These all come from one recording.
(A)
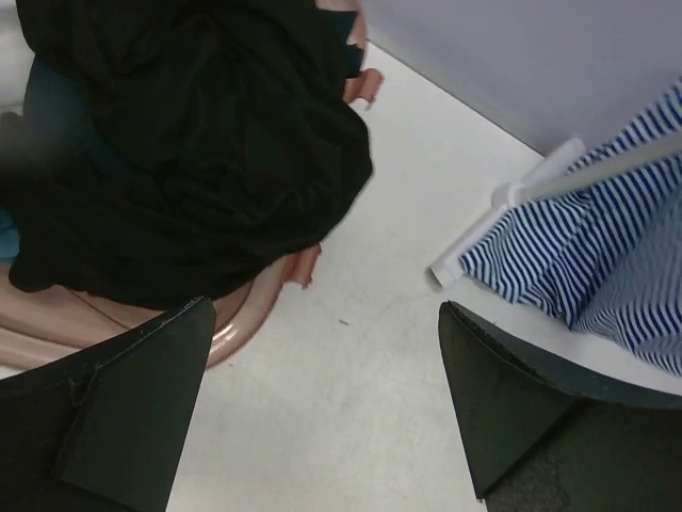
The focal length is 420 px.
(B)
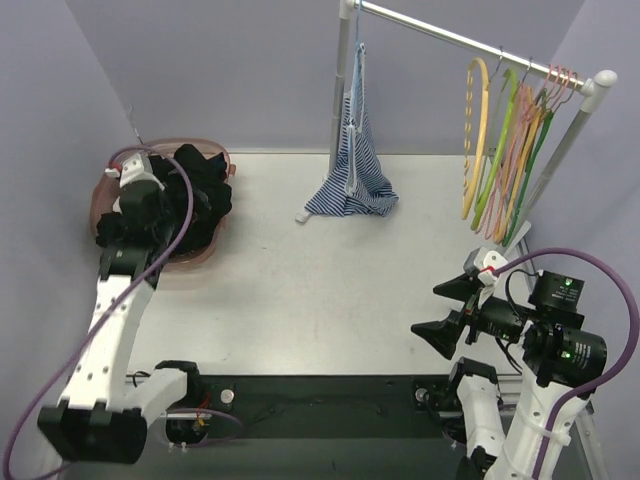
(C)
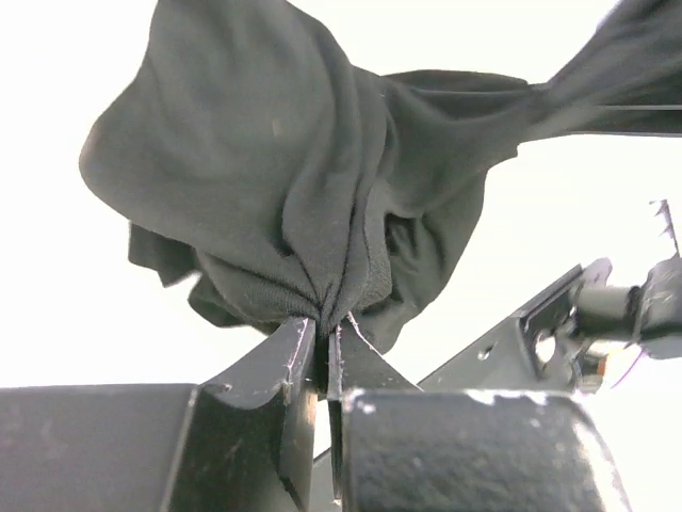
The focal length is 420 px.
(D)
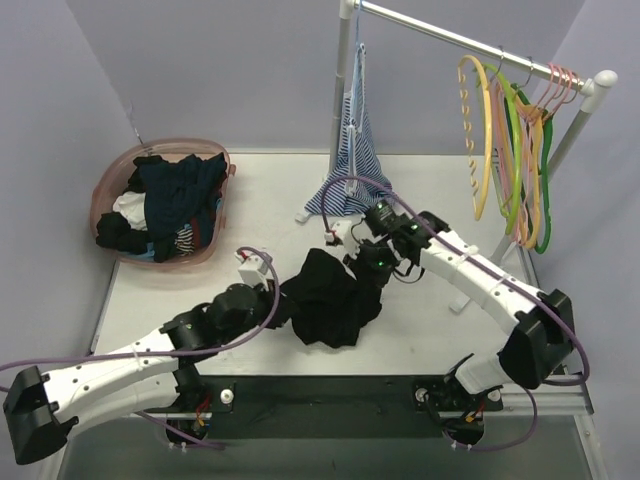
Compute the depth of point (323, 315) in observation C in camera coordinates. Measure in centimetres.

12.3cm

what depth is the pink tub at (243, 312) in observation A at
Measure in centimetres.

31.2cm

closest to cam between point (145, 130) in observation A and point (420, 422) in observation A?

point (145, 130) in observation A

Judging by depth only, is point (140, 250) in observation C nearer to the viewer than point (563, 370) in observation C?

yes

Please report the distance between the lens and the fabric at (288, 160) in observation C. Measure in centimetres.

20.4cm

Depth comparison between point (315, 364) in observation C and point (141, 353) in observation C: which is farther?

point (141, 353) in observation C

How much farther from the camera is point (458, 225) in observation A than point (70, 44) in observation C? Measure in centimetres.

31.4cm

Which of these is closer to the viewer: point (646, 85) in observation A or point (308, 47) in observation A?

point (308, 47) in observation A

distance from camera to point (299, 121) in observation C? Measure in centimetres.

21.1cm

